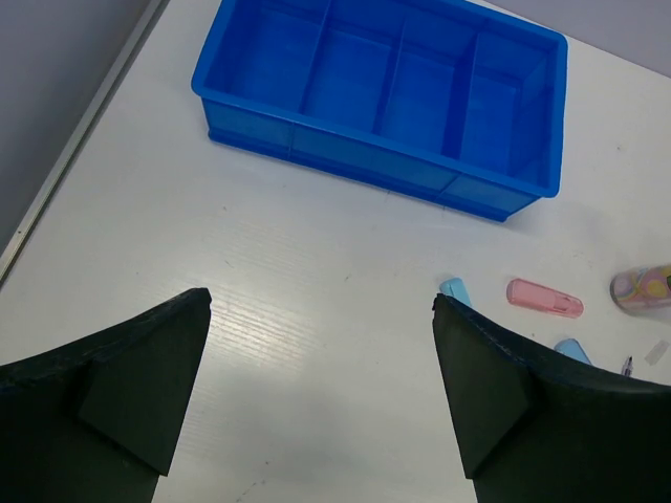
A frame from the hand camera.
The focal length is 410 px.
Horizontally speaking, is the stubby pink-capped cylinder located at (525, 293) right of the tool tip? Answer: yes
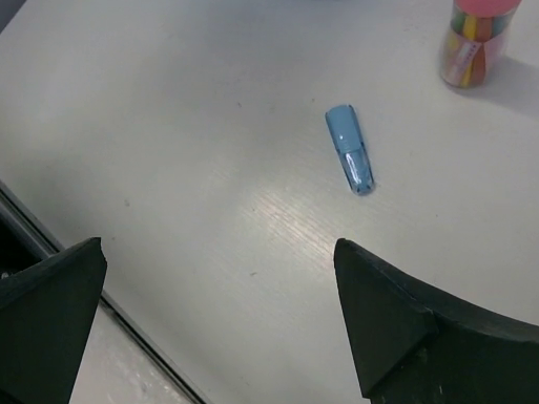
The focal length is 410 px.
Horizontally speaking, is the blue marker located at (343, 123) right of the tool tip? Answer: yes
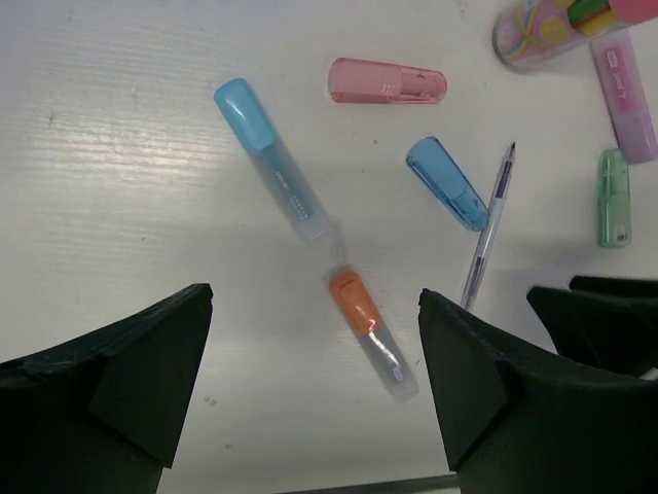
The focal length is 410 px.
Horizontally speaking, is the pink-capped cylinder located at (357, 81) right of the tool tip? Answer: yes
